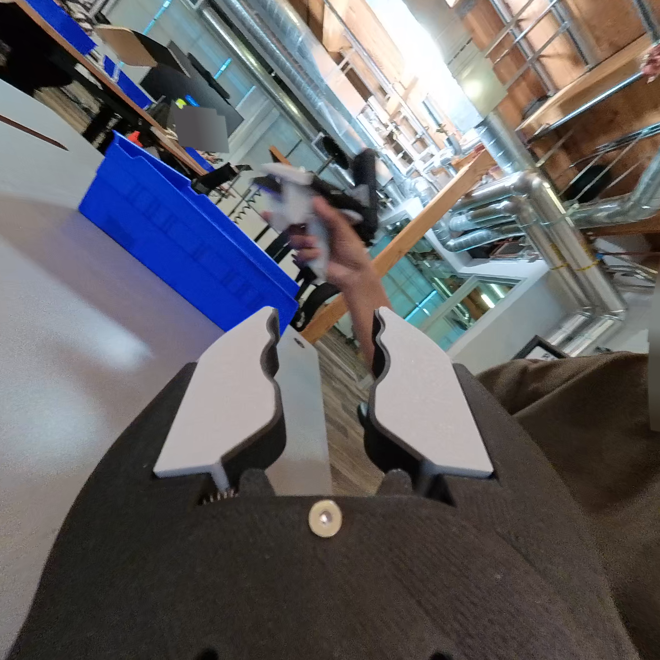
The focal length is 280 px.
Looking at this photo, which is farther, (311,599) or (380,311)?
(380,311)

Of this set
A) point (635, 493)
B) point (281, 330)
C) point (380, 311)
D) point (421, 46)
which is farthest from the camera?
point (421, 46)

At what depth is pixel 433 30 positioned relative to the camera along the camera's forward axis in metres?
2.028

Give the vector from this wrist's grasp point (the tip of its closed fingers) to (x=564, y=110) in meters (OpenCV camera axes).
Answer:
(1.834, -1.705, 2.018)

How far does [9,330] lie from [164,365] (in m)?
0.096

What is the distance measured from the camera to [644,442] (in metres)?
0.262

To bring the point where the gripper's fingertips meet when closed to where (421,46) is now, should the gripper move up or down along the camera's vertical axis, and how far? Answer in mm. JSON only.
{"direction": "up", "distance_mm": 2159}

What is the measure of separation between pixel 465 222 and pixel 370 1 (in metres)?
2.285

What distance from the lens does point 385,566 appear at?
44 millimetres

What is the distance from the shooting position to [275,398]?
79mm

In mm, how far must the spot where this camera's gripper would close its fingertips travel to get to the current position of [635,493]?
322

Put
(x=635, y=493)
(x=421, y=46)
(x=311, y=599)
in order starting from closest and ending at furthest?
1. (x=311, y=599)
2. (x=635, y=493)
3. (x=421, y=46)

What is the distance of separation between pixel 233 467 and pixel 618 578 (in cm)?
32.3

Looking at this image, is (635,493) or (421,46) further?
(421,46)

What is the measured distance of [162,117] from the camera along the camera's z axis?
10.688ft

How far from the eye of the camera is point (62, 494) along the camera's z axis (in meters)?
0.125

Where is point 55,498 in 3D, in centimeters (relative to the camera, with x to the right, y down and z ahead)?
(-12.1, 7.5, 12.2)

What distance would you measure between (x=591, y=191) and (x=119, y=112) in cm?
405.6

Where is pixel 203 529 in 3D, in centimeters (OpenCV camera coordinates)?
(-2.2, 3.5, 4.8)

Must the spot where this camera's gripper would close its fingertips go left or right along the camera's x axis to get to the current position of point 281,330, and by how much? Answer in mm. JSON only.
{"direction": "left", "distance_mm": 66}

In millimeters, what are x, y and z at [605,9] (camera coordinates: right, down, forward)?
(1875, -2176, 1882)

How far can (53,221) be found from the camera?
0.278 metres

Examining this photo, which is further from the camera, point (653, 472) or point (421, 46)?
point (421, 46)

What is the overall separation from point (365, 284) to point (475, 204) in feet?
10.042

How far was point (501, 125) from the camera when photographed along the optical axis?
2.267m

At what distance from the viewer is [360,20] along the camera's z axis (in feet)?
11.362

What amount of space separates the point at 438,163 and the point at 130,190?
11.356 feet
